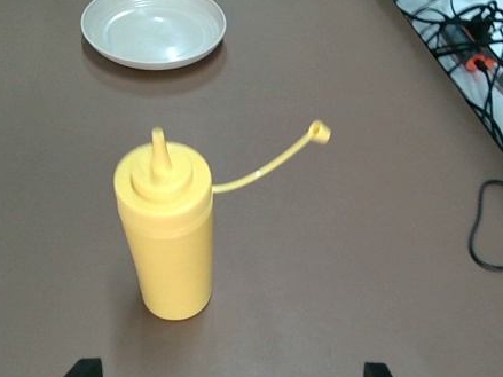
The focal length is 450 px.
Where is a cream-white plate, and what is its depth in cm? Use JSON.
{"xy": [147, 25], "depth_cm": 63.8}
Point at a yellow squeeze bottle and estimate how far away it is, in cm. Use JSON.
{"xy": [163, 180], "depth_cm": 26.1}
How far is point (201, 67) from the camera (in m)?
0.603
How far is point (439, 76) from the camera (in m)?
0.653
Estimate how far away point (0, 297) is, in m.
0.390
